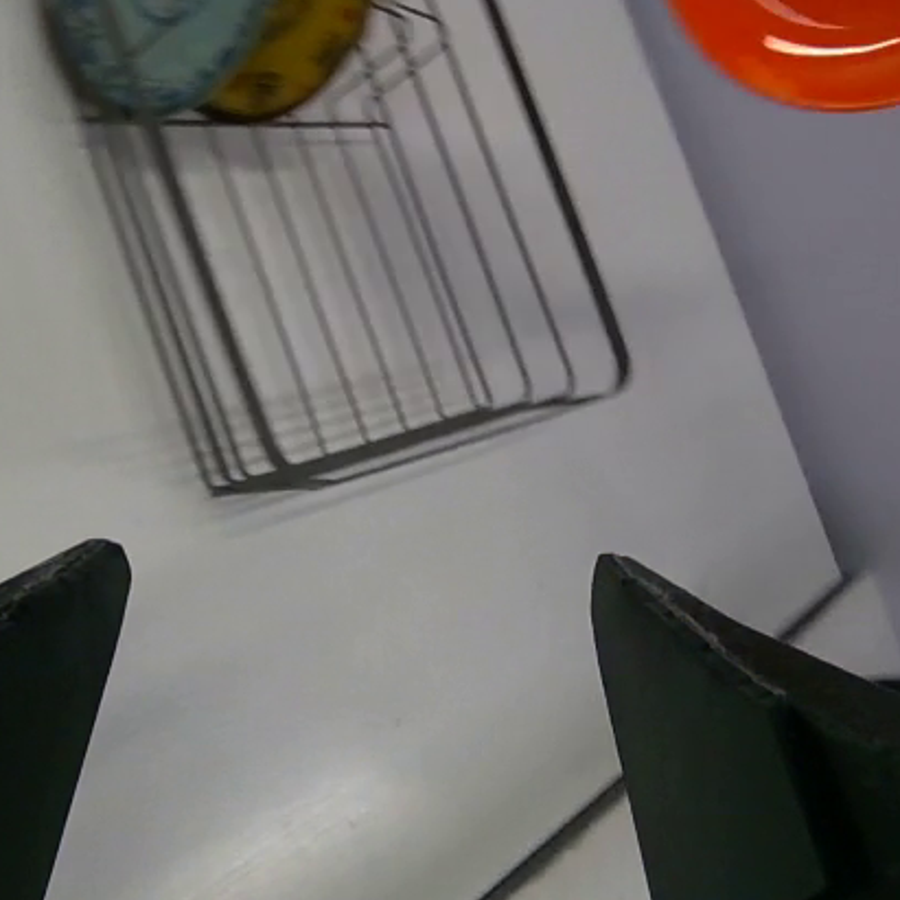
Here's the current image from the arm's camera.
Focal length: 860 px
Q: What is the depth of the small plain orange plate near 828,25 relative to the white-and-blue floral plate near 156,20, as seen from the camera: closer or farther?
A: Closer.
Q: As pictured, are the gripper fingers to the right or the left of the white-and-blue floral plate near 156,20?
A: Right.
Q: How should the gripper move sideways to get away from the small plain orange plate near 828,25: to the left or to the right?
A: Left.
